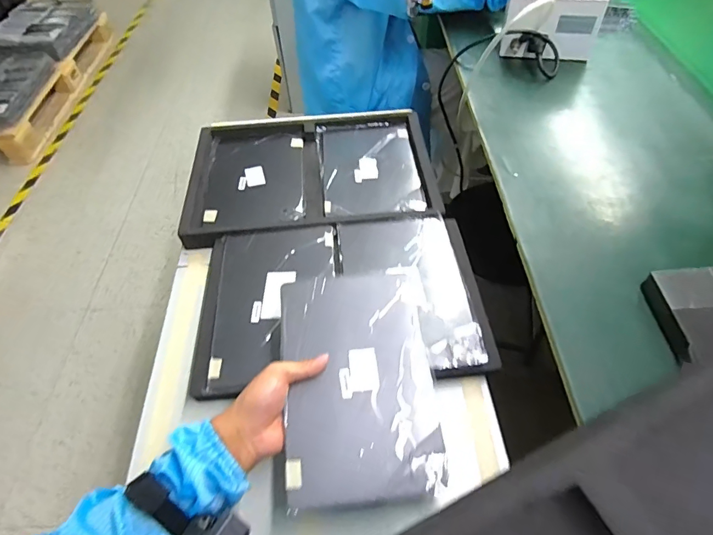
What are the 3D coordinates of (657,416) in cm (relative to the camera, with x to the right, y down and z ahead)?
(15.3, 7.6, 21.7)

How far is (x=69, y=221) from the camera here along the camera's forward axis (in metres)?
1.529

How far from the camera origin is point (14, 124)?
5.449ft

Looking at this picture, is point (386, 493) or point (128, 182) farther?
point (128, 182)

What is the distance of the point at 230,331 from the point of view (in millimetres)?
564

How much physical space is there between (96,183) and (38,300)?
1.655 feet

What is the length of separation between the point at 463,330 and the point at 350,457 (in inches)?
8.61

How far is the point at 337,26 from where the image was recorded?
1005mm

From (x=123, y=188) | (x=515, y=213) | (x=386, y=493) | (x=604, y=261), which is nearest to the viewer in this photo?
(x=386, y=493)

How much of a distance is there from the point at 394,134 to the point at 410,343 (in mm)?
480

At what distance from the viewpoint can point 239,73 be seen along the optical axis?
1.937m

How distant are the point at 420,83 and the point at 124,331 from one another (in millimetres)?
1080

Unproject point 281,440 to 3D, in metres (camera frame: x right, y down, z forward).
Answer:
(-0.079, 0.182, 0.449)

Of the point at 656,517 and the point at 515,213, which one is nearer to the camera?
the point at 656,517

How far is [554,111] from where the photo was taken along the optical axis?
2.386ft

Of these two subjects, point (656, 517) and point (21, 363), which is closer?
point (656, 517)

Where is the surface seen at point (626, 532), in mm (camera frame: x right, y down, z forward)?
(132, 129, 208)

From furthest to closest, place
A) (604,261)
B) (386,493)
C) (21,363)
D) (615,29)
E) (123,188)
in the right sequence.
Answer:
1. (123,188)
2. (21,363)
3. (615,29)
4. (604,261)
5. (386,493)

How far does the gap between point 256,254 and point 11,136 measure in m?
1.630

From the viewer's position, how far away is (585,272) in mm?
498

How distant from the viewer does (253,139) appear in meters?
0.831

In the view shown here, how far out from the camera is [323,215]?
70.4 cm

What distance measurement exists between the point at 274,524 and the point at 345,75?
95.6 centimetres
